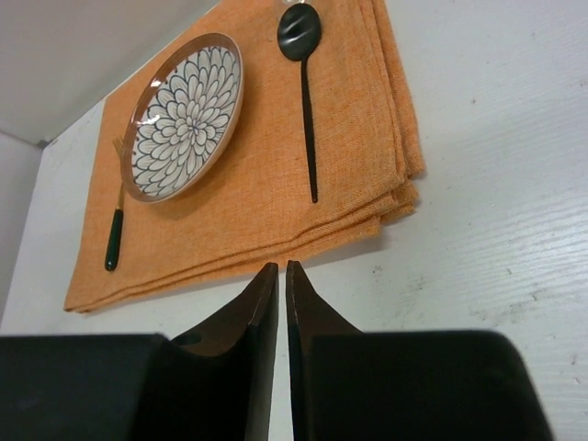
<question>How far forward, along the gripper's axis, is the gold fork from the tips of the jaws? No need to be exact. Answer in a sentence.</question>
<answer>The approach-axis offset between the TCP and the gold fork is 17 cm.</answer>
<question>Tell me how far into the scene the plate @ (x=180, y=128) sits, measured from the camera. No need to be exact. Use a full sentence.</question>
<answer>The distance between the camera and the plate comes out to 44 cm.</answer>
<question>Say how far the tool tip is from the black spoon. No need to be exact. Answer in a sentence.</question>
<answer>The straight-line distance between the gripper tips and the black spoon is 28 cm.</answer>
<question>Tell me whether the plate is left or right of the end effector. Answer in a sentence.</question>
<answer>To center on the plate, the arm must translate left.</answer>
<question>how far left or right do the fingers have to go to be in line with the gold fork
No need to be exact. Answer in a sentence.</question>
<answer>Compared with the fingertips, the gold fork sits off to the side by 22 cm to the left.</answer>
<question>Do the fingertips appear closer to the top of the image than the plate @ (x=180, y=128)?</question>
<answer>No.</answer>
